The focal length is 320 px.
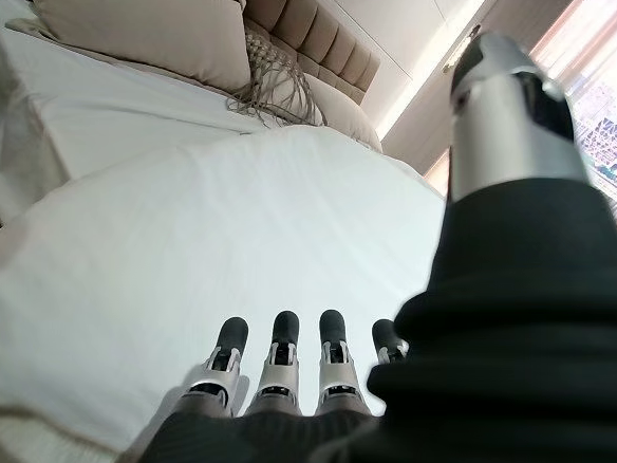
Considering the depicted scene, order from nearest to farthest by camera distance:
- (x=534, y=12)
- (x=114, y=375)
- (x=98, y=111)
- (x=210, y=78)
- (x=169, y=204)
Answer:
1. (x=114, y=375)
2. (x=169, y=204)
3. (x=98, y=111)
4. (x=210, y=78)
5. (x=534, y=12)

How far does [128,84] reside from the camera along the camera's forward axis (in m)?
0.68

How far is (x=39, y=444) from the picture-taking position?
0.827 feet

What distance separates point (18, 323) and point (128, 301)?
0.250 feet

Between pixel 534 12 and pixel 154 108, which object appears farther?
pixel 534 12

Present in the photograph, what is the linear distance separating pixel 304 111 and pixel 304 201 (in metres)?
0.84

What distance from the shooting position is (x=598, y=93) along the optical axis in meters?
2.09

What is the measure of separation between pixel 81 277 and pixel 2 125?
0.45 m

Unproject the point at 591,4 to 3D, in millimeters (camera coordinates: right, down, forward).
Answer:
(1799, -1443, 2127)

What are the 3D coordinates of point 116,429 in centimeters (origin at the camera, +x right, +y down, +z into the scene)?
(-13.5, 14.0, 22.5)

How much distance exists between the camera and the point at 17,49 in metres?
0.56

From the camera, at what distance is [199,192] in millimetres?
367

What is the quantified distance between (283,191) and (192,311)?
226 millimetres

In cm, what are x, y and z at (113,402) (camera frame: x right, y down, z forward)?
(-13.7, 12.0, 22.4)

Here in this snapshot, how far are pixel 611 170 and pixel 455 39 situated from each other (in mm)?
1348

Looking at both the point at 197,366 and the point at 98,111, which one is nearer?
the point at 197,366

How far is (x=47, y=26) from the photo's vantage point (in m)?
0.66

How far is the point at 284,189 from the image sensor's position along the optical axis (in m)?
0.45

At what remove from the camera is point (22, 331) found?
23.7 centimetres

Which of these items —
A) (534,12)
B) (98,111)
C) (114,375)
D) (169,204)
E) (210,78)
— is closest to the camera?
(114,375)

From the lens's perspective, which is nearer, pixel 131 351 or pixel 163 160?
pixel 131 351

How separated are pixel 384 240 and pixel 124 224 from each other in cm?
32.3

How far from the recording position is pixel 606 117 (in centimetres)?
207.1
